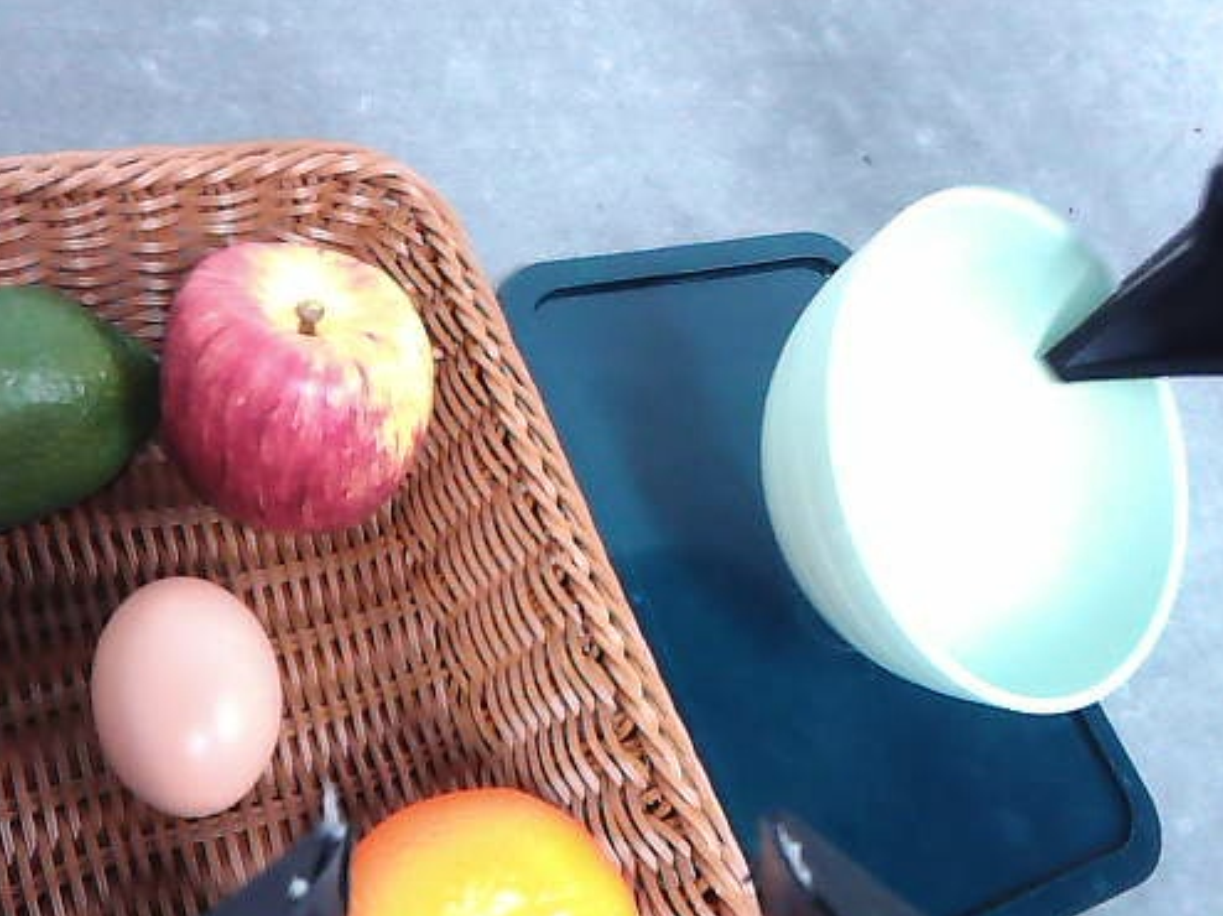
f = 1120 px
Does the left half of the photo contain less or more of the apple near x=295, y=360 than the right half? more
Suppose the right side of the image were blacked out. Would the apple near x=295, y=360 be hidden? no
